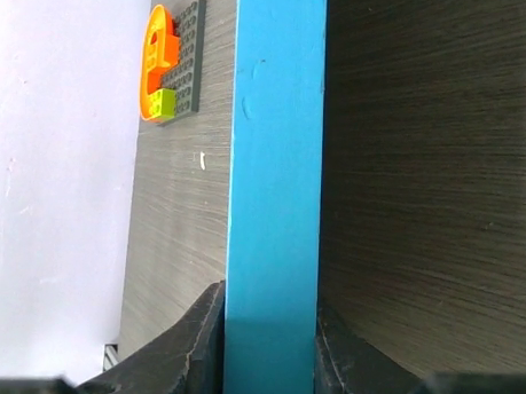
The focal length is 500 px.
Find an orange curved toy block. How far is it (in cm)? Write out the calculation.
Location: (162, 44)
Opposite edges: (155, 121), (164, 8)
Size in the image = √((164 − 155)² + (121 − 8)²) = 113 px
Actual size ≈ 13.5 cm
Distance from the camera = focal length × actual size ÷ size in the image = 500 × 13.5 ÷ 113 = 59.7 cm
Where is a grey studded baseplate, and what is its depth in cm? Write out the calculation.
Location: (182, 80)
Opposite edges: (177, 119), (186, 8)
Size in the image = √((186 − 177)² + (119 − 8)²) = 111 px
Actual size ≈ 13.0 cm
Distance from the camera = focal length × actual size ÷ size in the image = 500 × 13.0 ÷ 111 = 58.6 cm
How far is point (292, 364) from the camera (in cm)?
11.2
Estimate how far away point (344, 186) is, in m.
0.33
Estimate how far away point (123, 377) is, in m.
0.08
